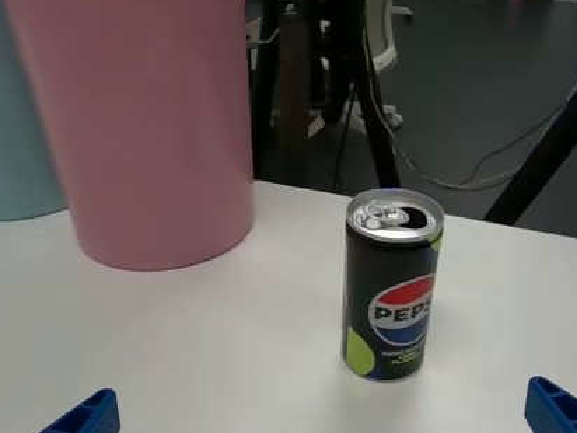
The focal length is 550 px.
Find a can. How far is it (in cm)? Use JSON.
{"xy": [394, 286], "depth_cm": 28.7}
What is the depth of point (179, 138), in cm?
36.4
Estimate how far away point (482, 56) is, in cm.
409.2
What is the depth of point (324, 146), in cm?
259.1
